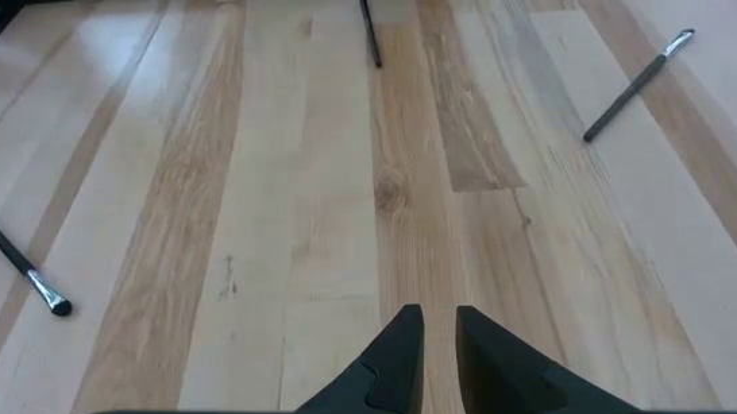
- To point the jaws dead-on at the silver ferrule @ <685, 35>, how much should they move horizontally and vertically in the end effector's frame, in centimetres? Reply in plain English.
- Shift 20 cm to the right and 9 cm up.
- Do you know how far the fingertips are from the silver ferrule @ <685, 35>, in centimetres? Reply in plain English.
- It's 33 cm.
